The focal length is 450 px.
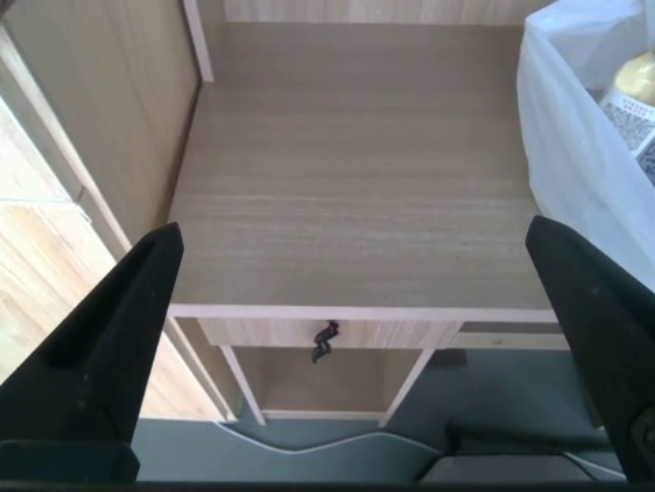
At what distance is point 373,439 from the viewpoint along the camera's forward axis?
1038 millimetres

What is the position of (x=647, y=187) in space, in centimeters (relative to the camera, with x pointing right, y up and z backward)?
(26.4, 4.8, -38.0)

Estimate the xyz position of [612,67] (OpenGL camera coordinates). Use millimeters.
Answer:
(333, 209, -540)

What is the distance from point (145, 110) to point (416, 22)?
1.488ft

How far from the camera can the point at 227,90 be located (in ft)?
1.950

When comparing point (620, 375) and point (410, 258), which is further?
point (410, 258)

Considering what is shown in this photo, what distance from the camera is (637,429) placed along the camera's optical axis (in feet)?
0.289

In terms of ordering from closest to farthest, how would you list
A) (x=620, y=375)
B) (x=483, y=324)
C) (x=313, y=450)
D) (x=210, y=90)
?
1. (x=620, y=375)
2. (x=483, y=324)
3. (x=210, y=90)
4. (x=313, y=450)

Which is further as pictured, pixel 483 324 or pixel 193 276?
pixel 483 324

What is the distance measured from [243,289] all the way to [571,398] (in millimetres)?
1016

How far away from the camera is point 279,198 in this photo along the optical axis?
1.629ft

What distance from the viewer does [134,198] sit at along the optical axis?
0.428 metres

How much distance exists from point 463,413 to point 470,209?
0.751 m

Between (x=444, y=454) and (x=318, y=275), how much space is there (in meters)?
0.791

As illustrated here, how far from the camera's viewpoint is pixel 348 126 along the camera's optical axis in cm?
56.6

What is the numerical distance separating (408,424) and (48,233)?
0.919m

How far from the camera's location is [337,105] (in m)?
0.587

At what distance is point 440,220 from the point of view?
0.489 m

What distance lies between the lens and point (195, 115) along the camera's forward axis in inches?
22.23

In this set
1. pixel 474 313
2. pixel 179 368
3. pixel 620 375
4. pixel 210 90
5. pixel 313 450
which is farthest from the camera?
pixel 313 450

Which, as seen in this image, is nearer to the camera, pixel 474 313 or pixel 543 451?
pixel 474 313

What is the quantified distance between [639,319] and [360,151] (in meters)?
0.471

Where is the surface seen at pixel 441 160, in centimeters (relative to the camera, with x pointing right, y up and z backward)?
(13.5, 10.1, -54.1)
